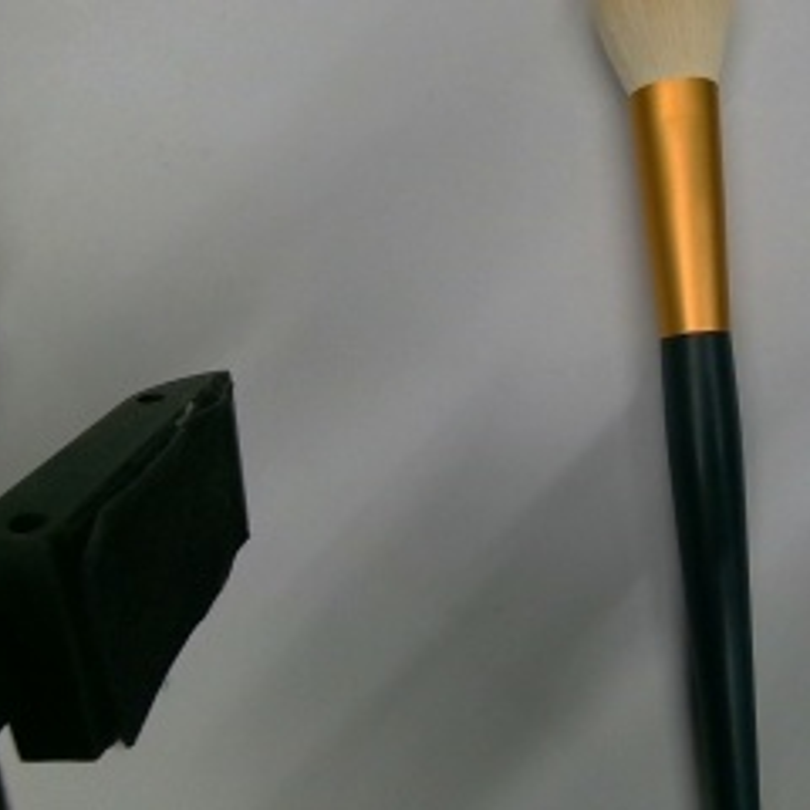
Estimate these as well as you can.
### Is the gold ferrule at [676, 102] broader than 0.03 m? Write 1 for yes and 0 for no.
0

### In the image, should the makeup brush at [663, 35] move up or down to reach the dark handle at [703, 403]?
down

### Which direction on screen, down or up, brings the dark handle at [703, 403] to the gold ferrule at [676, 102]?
up

